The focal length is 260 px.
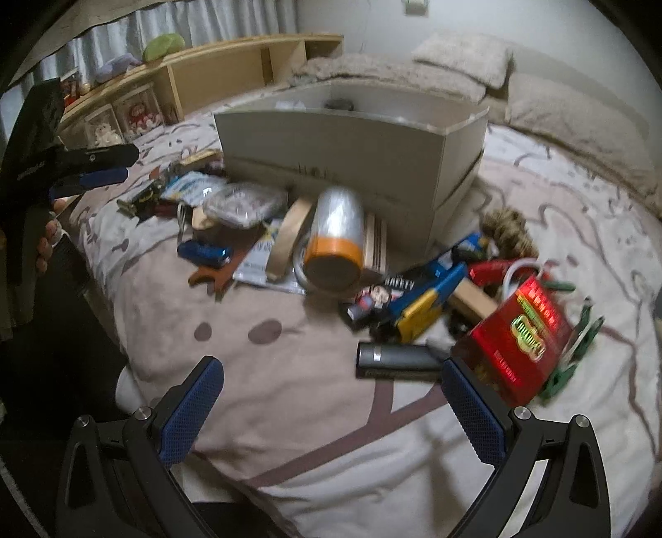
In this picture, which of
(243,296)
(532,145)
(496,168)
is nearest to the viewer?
(243,296)

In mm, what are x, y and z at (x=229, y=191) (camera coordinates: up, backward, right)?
(103, -252, -115)

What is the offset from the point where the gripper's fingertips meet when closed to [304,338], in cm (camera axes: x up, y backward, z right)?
(0.0, -4.0, -2.0)

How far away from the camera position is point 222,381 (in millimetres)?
105

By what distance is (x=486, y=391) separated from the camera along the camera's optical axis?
75mm

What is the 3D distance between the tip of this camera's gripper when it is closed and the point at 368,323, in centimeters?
5.1

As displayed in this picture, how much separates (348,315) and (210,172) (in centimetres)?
30.3

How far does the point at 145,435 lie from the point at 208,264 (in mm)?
190

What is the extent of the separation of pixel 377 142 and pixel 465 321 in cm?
14.7

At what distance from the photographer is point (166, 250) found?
24.9 centimetres

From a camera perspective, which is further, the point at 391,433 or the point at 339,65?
the point at 339,65

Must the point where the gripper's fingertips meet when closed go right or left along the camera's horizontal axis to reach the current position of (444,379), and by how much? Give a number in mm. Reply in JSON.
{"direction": "right", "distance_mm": 48}

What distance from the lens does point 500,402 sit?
0.068 m

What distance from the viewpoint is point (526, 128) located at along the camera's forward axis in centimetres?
52.6

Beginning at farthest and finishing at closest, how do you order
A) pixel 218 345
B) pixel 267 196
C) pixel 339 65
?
pixel 339 65, pixel 267 196, pixel 218 345

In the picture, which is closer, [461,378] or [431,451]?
[461,378]

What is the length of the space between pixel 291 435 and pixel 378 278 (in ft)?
0.414

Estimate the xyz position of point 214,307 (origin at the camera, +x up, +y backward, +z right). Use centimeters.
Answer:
(-1.8, -19.2, -9.7)

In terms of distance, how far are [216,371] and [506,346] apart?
14.6 centimetres

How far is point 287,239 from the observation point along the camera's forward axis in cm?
19.4

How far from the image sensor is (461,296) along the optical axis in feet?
0.511

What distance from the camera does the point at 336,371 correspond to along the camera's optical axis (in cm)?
15.2

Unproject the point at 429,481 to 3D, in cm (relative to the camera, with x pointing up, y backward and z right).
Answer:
(-10.6, -10.1, 5.2)

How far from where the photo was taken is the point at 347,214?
0.183 meters

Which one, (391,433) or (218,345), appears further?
(218,345)

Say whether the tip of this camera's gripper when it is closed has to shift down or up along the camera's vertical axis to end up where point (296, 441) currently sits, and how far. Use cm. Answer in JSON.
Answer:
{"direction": "down", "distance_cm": 5.3}

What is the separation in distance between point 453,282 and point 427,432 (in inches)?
4.17
